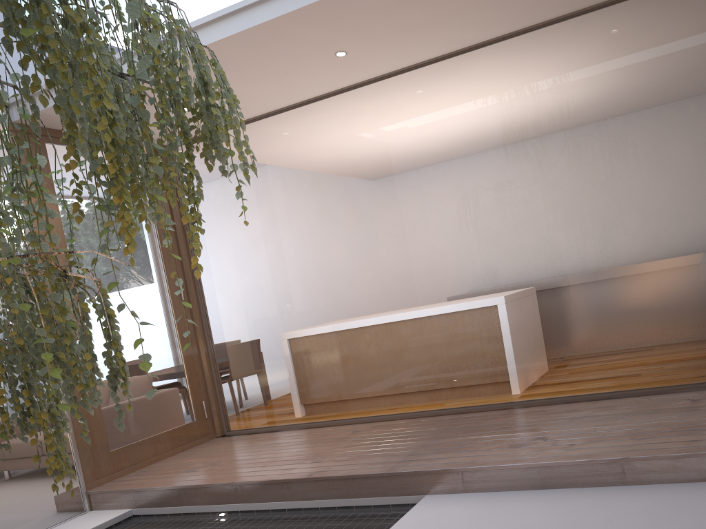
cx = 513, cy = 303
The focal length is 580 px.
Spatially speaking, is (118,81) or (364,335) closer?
(118,81)

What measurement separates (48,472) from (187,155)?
3.56ft

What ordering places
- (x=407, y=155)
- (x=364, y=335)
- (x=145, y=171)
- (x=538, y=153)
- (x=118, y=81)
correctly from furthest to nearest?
(x=364, y=335), (x=407, y=155), (x=538, y=153), (x=145, y=171), (x=118, y=81)

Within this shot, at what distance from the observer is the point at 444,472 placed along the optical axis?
2972 mm

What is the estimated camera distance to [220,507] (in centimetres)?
350

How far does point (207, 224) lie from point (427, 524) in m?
3.42

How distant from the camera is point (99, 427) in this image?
400cm

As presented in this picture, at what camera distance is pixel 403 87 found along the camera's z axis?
4052mm

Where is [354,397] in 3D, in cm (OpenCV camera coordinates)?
(-124, 73, 447)

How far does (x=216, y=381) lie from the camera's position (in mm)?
4882

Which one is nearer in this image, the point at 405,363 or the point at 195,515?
the point at 195,515

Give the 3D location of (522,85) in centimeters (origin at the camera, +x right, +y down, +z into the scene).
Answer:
(2, -143, 378)

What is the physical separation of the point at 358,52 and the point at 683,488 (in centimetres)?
317

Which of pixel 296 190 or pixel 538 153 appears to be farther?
pixel 296 190

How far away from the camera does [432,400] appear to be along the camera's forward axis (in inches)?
167

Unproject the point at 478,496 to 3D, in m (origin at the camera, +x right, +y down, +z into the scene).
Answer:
(-0.17, 0.96, 2.88)

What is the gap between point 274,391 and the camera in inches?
185

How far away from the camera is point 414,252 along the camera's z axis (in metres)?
4.16

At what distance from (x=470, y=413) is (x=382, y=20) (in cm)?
255

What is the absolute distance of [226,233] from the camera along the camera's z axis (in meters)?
4.69

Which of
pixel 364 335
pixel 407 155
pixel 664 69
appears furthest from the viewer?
pixel 364 335

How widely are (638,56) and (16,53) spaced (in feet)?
13.3

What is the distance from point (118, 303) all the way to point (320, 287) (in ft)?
4.69
